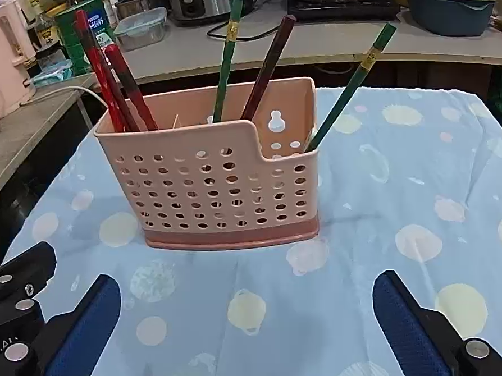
the pink basket width (real): 17.6 cm
the long dark red chopstick seen at (284, 29) distance to camera: 20.9 cm
